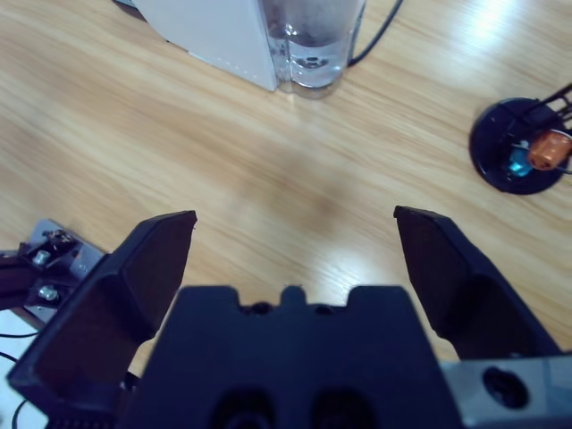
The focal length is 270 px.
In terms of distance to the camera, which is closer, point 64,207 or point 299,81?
point 299,81

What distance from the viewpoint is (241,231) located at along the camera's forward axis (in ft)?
1.033

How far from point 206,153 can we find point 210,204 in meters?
0.063

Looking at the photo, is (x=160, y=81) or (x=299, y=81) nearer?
(x=299, y=81)

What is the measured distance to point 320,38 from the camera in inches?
8.72

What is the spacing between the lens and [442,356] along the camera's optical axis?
0.880ft

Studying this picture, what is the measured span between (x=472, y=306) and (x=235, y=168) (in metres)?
0.288

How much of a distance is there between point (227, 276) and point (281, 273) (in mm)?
64

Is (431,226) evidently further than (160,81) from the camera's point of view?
No

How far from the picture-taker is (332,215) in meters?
0.308

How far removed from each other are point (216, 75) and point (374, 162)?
221 mm

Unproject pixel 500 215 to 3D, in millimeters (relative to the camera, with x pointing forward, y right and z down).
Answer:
(293, 231, -12)

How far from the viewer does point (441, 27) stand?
0.310 meters

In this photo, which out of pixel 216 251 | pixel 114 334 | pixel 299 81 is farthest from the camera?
pixel 216 251

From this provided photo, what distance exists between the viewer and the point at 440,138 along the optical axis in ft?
0.996

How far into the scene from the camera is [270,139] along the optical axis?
1.048 ft

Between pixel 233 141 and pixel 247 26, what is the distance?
0.124 meters

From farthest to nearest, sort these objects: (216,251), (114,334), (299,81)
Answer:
(216,251) > (299,81) > (114,334)

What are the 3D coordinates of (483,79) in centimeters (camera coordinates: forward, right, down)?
(30.3, 22.1, -17.1)

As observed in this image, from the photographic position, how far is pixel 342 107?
1.033 feet

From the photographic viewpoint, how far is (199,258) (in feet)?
1.039

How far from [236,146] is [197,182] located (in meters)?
0.065

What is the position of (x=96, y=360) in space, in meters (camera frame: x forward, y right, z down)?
(0.068, -0.051, 0.035)
